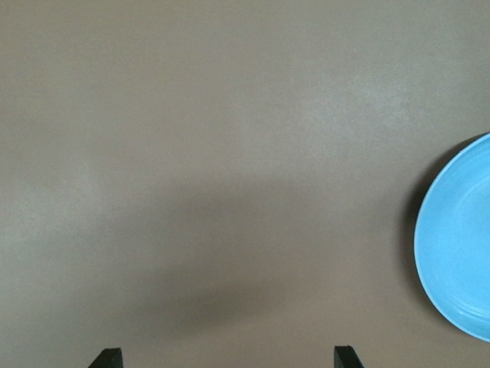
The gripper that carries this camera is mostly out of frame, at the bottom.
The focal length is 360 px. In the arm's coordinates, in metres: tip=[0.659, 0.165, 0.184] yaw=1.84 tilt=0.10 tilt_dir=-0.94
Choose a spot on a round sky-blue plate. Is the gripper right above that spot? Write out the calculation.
Round sky-blue plate: pixel (487, 233)
Going straight down, the gripper lands at: (257, 254)
Gap right in the picture ≈ 0.211 m
Gap up in the picture ≈ 0.022 m
Picture right, in the arm's axes = (cos(yaw), sin(yaw)) = (cos(1.84), sin(1.84)) = (-0.266, 0.964)
Picture up, in the arm's axes = (-sin(yaw), cos(yaw)) = (-0.964, -0.266)
Move = gap right · picture right + gap up · picture up = 0.211 · (-0.266, 0.964) + 0.022 · (-0.964, -0.266) = (-0.077, 0.198) m
Goal = tip + move = (0.659, 0.165) + (-0.077, 0.198) = (0.582, 0.363) m
Length of the move = √((-0.077)² + 0.198²) = 0.212 m
Lined up (within 0.02 m)? 0.212 ≥ 0.02, so no
